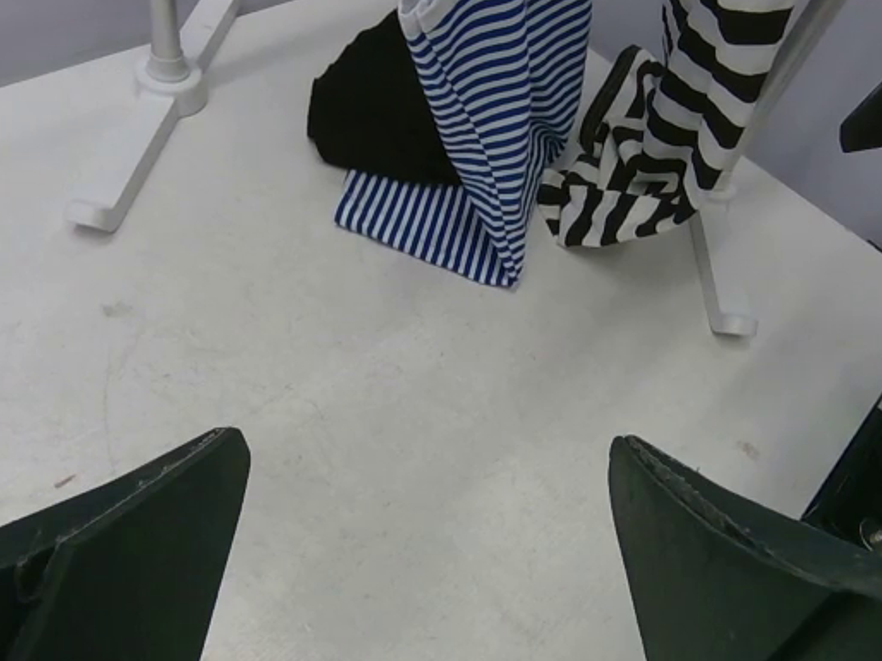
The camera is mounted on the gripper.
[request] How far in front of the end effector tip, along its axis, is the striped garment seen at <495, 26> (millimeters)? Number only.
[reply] 322
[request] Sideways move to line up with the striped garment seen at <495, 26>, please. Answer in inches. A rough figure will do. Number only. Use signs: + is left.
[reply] -1
